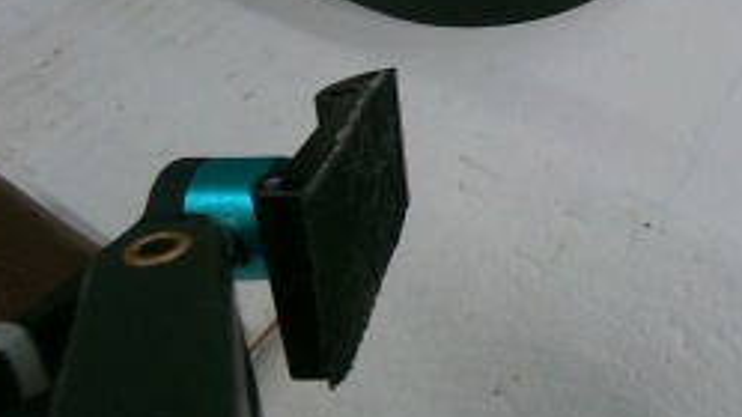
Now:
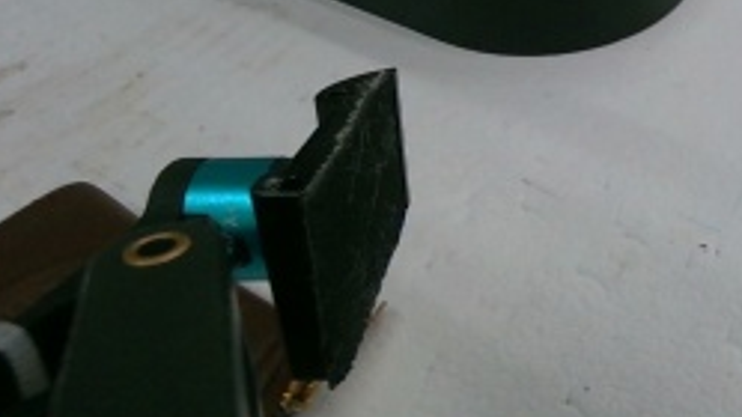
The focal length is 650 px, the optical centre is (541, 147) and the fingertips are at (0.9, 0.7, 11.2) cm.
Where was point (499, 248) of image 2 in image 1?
[430, 230]
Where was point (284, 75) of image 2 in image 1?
[214, 51]
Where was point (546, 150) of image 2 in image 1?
[486, 126]
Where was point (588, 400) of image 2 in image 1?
[518, 390]
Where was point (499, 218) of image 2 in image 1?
[432, 198]
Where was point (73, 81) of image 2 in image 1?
out of view
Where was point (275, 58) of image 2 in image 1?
[205, 33]
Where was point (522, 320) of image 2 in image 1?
[452, 305]
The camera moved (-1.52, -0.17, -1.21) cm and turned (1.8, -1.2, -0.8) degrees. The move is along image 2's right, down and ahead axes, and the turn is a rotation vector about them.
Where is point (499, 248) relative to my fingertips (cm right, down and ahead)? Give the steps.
Same point in image 1: (430, 230)
Lens distortion: small
Corrected for the turn = (430, 230) rotated by (-1.8, 1.2, 0.8) degrees = (442, 249)
Parallax in x = 442 − 499 = -57 px
Pixels from centre = 442 − 541 = -99 px
Depth = (focal length × move right − pixels from centre × move ahead) ÷ parallax = (650 × (-1.52) − (-99) × (-1.21)) ÷ (-57) = (-988 − 119.79) ÷ (-57) = -1107.79 ÷ (-57) = 19.4 cm
Right of the camera = (x − centre x) × depth ÷ focal length = (499 − 541) × 19.4 ÷ 650 = -1.3 cm
Down from the camera = (y − centre y) × depth ÷ focal length = (248 − 147) × 19.4 ÷ 650 = 3.0 cm
Offset = (right, down, depth) − fingertips = (-1.3, 3.0, 19.4) − (0.9, 0.7, 11.2) = (-2.2, 2.3, 8.2) cm
Between the fingers? no
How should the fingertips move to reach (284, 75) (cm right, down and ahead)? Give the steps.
Same point in image 1: (214, 51)
Lens distortion: small
Corrected for the turn = (214, 51) rotated by (-1.8, 1.2, 0.8) degrees = (233, 68)
Parallax in x = 233 − 284 = -51 px
Pixels from centre = 233 − 541 = -308 px
Depth = (focal length × move right − pixels from centre × move ahead) ÷ parallax = (650 × (-1.52) − (-308) × (-1.21)) ÷ (-51) = (-988 − 372.68) ÷ (-51) = -1360.68 ÷ (-51) = 26.7 cm
Right of the camera = (x − centre x) × depth ÷ focal length = (284 − 541) × 26.7 ÷ 650 = -10.6 cm
Down from the camera = (y − centre y) × depth ÷ focal length = (75 − 147) × 26.7 ÷ 650 = -3.0 cm
Offset = (right, down, depth) − fingertips = (-10.6, -3.0, 26.7) − (0.9, 0.7, 11.2) = (-11.5, -3.7, 15.5) cm
Between the fingers? no
